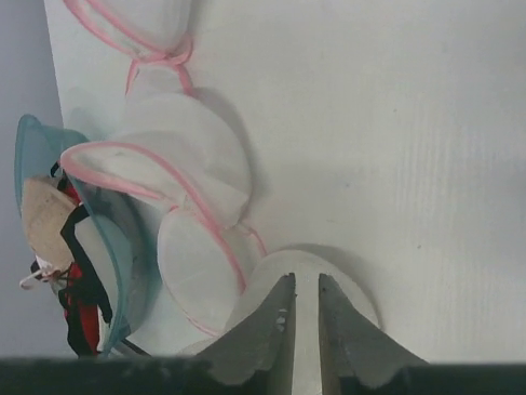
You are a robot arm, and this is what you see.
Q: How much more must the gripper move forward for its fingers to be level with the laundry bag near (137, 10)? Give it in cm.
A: 30.2
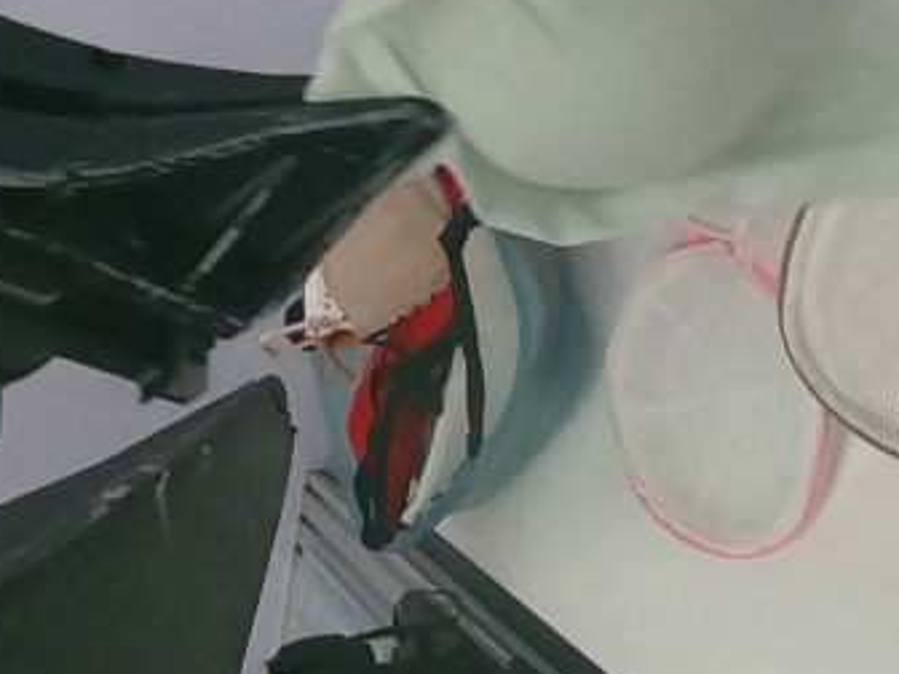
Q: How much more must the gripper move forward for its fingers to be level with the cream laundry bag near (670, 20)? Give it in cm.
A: 11.9
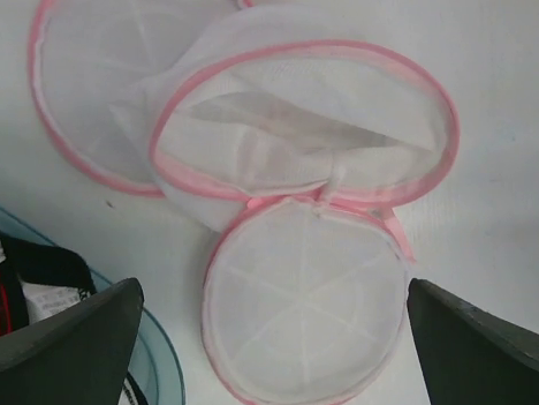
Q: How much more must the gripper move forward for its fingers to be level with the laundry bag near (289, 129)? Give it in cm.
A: 14.4
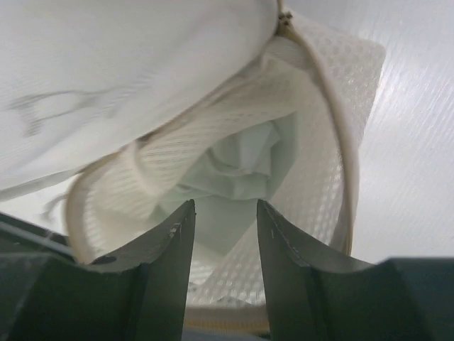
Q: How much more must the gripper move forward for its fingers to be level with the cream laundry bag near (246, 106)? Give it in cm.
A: 4.3
